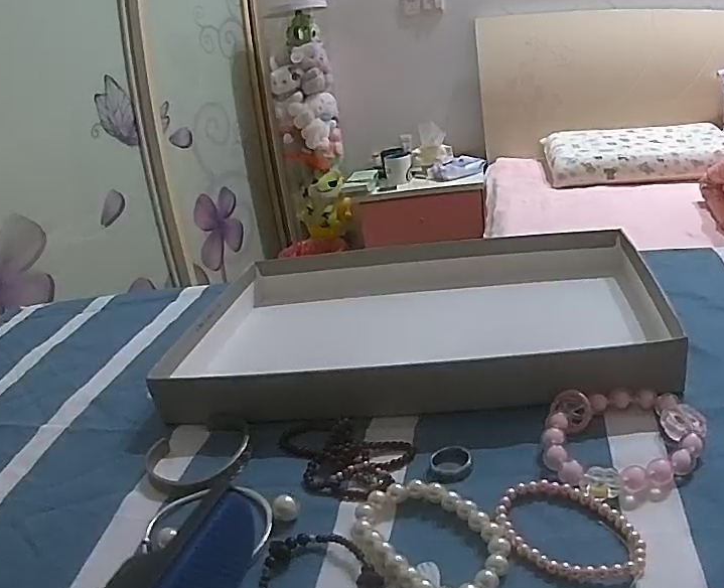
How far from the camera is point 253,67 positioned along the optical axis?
232.5 cm

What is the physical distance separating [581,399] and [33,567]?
309 millimetres

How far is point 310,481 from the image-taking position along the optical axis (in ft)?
0.996

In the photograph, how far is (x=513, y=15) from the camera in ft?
6.856

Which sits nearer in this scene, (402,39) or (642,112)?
(642,112)

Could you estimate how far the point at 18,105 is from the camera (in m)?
1.169

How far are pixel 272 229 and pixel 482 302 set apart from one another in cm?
211.8

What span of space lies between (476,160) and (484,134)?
13.2 cm

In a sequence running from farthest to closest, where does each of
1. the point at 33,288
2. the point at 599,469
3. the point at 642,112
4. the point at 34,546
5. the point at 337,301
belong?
the point at 642,112
the point at 33,288
the point at 337,301
the point at 34,546
the point at 599,469

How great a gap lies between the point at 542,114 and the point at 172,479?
2135 mm

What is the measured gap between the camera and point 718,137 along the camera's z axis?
182.0cm

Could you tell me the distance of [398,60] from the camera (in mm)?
2279

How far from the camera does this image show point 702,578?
0.629ft

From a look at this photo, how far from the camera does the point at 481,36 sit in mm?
2134

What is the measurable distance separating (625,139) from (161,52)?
1.543 m

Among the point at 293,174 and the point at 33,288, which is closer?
the point at 33,288

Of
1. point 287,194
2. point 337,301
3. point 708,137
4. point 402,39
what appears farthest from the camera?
point 287,194

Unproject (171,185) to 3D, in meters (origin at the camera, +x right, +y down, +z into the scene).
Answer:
(-0.579, -0.317, 1.775)

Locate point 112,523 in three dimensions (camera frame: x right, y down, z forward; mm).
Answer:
(-142, 119, 302)

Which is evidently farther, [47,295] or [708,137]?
[708,137]

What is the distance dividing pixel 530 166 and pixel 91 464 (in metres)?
2.035

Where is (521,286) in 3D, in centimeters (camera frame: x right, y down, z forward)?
(12.6, -0.6, 48.1)

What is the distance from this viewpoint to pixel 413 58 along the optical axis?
2263mm
